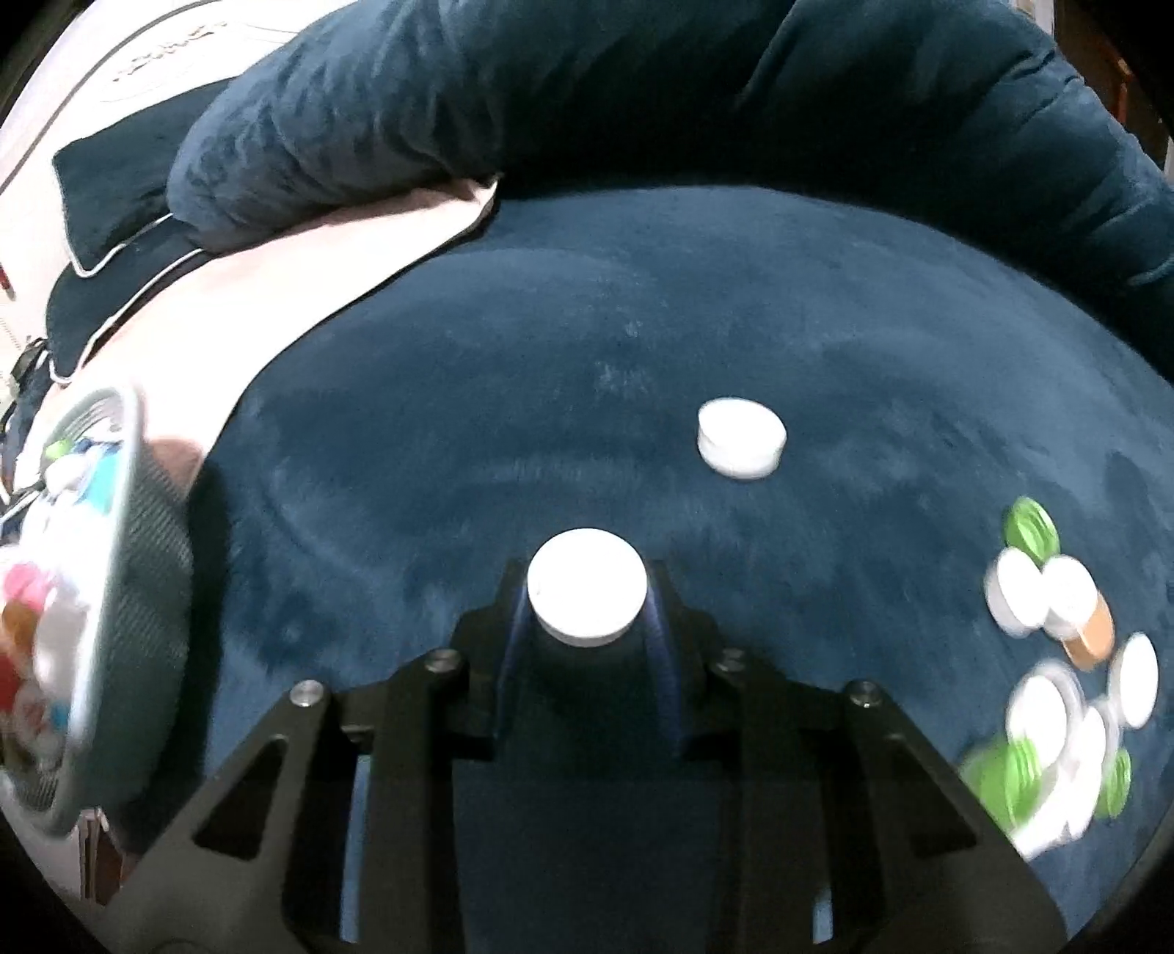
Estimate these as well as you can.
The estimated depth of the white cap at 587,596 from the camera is 11 centimeters.
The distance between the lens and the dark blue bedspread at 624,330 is 21 centimeters.
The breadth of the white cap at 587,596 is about 3 centimeters.
